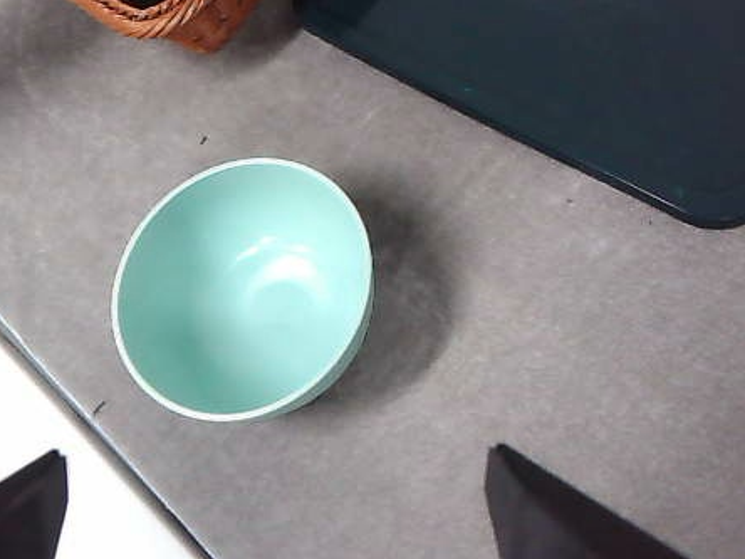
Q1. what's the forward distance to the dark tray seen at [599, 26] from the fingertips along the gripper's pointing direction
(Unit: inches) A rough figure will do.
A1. About 11 inches.

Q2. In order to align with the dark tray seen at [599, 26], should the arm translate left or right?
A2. Right.

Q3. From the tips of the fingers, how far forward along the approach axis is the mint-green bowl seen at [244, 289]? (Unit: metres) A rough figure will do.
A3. About 0.25 metres.

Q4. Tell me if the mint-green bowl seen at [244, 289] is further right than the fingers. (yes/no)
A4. No.

